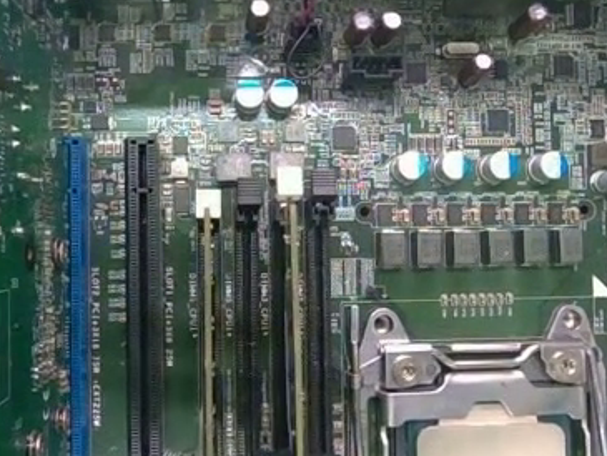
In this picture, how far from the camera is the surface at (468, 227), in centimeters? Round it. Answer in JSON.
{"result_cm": 20}

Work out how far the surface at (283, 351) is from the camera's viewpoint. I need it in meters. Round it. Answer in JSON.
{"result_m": 0.18}

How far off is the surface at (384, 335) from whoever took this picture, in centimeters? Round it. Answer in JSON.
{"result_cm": 19}

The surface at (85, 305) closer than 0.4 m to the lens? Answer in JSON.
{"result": true}

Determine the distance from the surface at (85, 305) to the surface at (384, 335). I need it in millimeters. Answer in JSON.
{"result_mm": 85}

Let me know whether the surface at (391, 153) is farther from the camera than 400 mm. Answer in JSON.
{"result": false}

